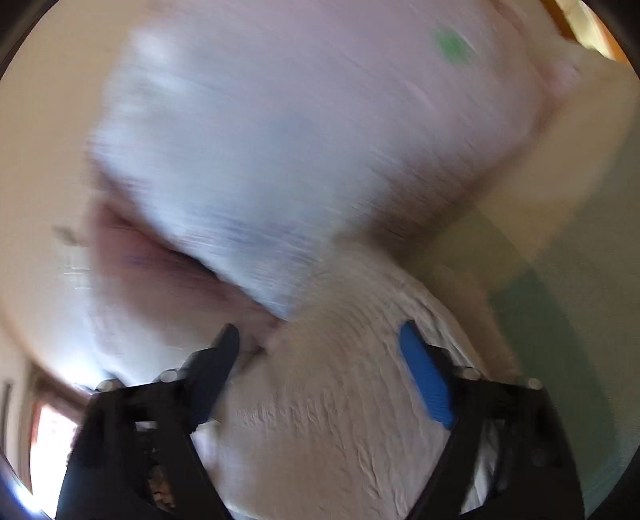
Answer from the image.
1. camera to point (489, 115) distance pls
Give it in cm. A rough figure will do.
In camera coordinates, point (489, 115) has a depth of 12 centimeters.
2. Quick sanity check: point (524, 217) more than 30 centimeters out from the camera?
no
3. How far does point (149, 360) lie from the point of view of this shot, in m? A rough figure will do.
The distance between the lens and point (149, 360) is 0.29 meters.
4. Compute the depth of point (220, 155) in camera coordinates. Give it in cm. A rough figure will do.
The distance between the lens and point (220, 155) is 16 centimeters.
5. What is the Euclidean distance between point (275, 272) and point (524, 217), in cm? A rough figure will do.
A string stretched from point (275, 272) to point (524, 217) would measure 21 centimeters.
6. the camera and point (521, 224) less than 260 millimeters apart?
yes
